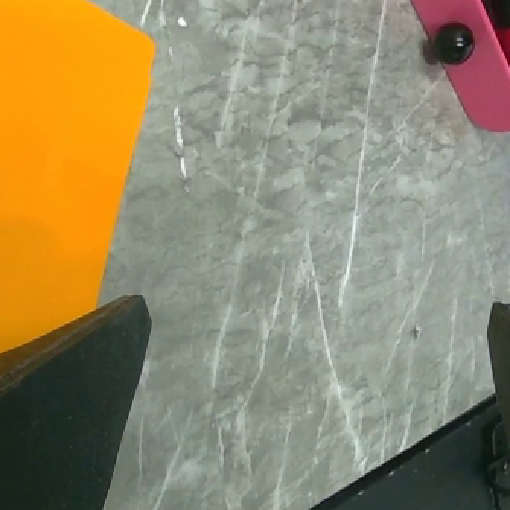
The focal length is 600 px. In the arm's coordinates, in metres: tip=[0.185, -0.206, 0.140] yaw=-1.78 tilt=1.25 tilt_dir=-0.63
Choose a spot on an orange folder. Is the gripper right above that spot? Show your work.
Orange folder: at (2, 87)
Spot straight below the gripper: (71, 321)
Offset right in the image ≈ -0.035 m
Offset up in the image ≈ 0.085 m
Image right, in the arm's axes = (cos(yaw), sin(yaw)) = (cos(-1.78), sin(-1.78)) = (-0.208, -0.978)
Image up, in the arm's axes = (-sin(yaw), cos(yaw)) = (0.978, -0.208)
Move = offset right × image right + offset up × image up = -0.035 × (-0.208, -0.978) + 0.085 × (0.978, -0.208) = (0.090, 0.017) m
Goal = tip + move = (0.185, -0.206) + (0.090, 0.017) = (0.275, -0.189) m
Length of the move = √(0.090² + 0.017²) = 0.092 m
Lined up (within 0.02 m)? 0.092 ≥ 0.02, so no
